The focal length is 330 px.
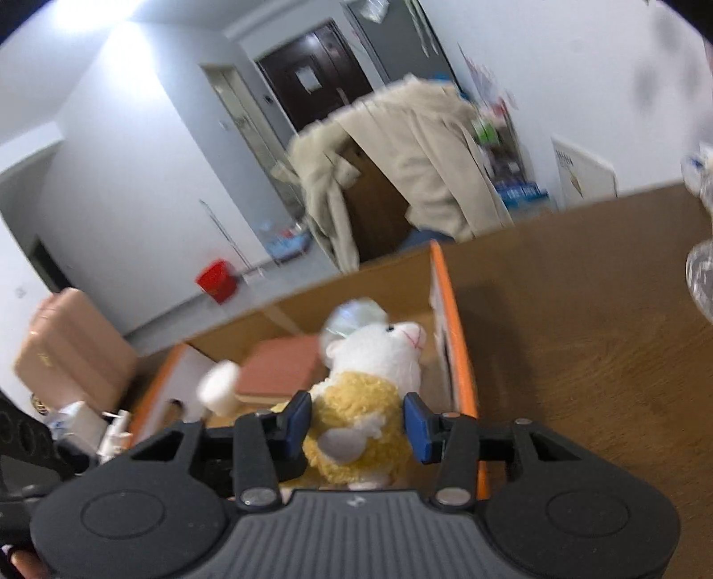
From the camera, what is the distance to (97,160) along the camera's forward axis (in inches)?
81.60

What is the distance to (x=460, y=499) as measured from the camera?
5.3 cm

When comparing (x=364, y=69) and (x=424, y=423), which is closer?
(x=424, y=423)

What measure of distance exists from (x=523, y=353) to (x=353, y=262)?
732 millimetres

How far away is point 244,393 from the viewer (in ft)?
1.01

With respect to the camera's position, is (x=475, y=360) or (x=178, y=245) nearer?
(x=475, y=360)

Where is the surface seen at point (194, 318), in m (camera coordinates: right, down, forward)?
(-1.521, -0.034, 2.816)

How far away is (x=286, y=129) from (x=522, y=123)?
347.8cm

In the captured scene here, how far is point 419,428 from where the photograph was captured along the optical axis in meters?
0.10

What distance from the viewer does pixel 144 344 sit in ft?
10.03

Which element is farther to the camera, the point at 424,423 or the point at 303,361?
the point at 303,361

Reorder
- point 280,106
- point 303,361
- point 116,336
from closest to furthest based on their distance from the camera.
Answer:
1. point 303,361
2. point 116,336
3. point 280,106

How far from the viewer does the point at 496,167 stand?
155.5 centimetres

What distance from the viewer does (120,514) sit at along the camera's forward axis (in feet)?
0.13

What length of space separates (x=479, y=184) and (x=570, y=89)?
462mm

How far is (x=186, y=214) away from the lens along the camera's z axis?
2.47 m

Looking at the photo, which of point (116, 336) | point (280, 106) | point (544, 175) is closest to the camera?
point (116, 336)

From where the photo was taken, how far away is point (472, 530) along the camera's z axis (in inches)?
1.79

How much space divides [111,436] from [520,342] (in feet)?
1.83

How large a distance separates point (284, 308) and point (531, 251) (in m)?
0.27

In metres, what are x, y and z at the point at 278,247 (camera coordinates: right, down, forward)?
(-0.678, -0.633, 2.717)

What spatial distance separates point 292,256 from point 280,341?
2.50 m

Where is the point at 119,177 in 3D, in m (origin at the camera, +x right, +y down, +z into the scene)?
(-2.160, -1.307, 2.206)
